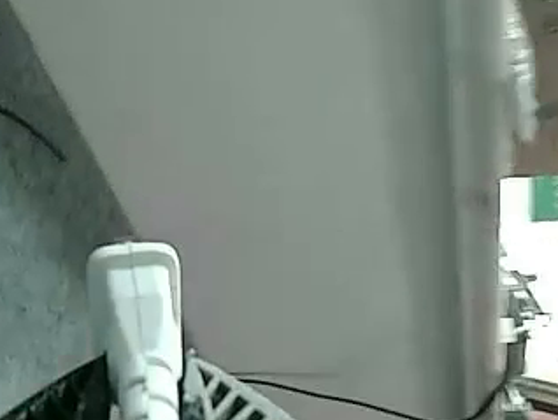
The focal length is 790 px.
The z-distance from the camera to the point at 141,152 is 53.3 cm.
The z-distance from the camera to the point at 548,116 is 55.1 cm.
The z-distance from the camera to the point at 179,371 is 12.2 cm.
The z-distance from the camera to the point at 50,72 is 48.4 cm.
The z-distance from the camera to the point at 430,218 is 58.0 cm.
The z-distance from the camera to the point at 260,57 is 47.7 cm.
